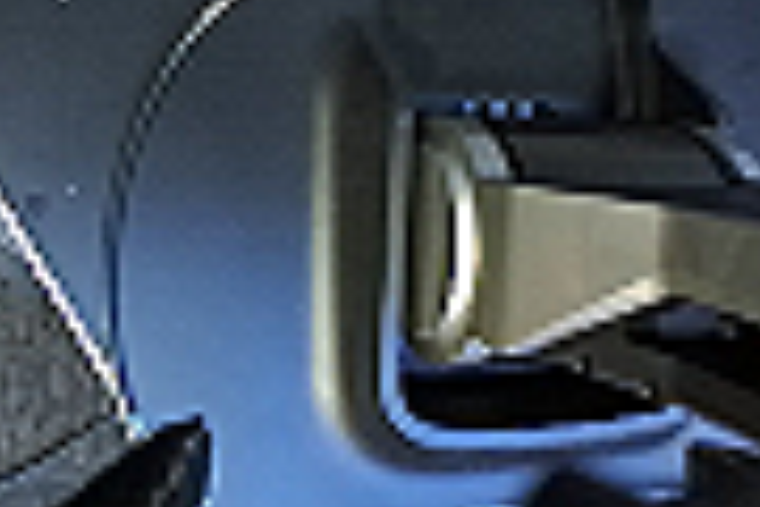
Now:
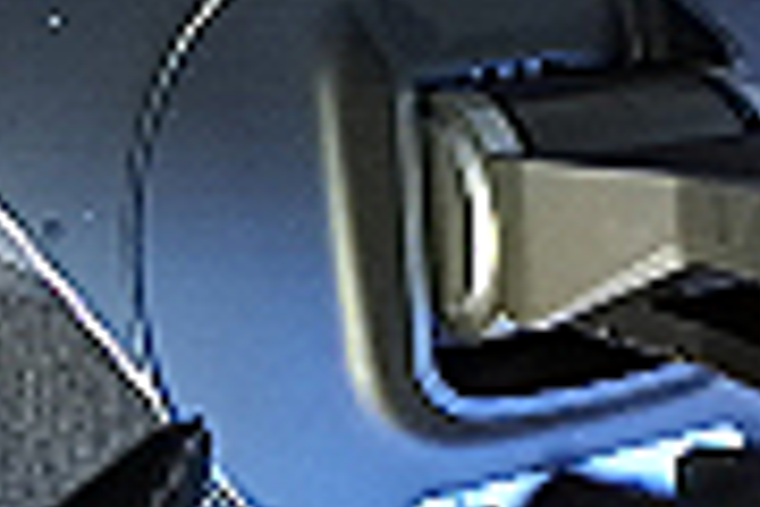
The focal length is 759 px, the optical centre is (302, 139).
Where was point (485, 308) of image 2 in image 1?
[458, 332]
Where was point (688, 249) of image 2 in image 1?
[670, 281]
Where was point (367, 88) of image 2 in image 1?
[365, 104]
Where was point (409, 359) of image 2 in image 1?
[376, 381]
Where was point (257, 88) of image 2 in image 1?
[257, 91]
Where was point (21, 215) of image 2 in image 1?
[9, 189]
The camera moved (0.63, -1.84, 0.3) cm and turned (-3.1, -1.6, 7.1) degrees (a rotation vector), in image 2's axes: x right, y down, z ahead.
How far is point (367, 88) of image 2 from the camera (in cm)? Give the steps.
In image 1: (365, 104)
Lens distortion: small
With the camera's turn undone = (365, 104) rotated by (3.1, 1.6, -7.1) degrees = (379, 54)
Shift in y = 54 − 88 = -34 px
Pixels from centre = 54 − 139 = -85 px
Depth = (focal length × move down − pixels from centre × move ahead) ÷ shift = (759 × (-1.84) − (-85) × 0.3) ÷ (-34) = (-1396.56 − (-25.5)) ÷ (-34) = -1371.06 ÷ (-34) = 40.3 cm
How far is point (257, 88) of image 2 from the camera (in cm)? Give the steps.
In image 1: (257, 91)
Lens distortion: small
With the camera's turn undone = (257, 91) rotated by (3.1, 1.6, -7.1) degrees = (270, 54)
Shift in y = 54 − 88 = -34 px
Pixels from centre = 54 − 139 = -85 px
Depth = (focal length × move down − pixels from centre × move ahead) ÷ shift = (759 × (-1.84) − (-85) × 0.3) ÷ (-34) = (-1396.56 − (-25.5)) ÷ (-34) = -1371.06 ÷ (-34) = 40.3 cm
